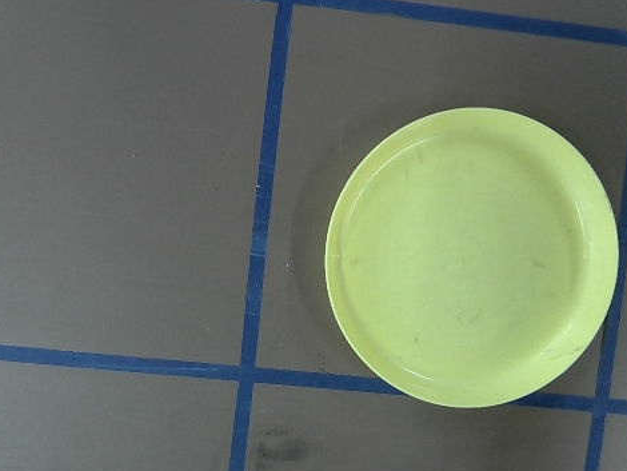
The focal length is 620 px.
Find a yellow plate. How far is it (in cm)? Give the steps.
Location: (471, 248)
Endpoints: (471, 108), (471, 406)
Apparent span = 406 - 108 = 298 px
Real span: about 18.4 cm
Distance = focal length * real span / apparent span = 620 * 18.4 / 298 = 38.3 cm
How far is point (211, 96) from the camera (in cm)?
37.8
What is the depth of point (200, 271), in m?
0.387
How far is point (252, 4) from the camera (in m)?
0.375
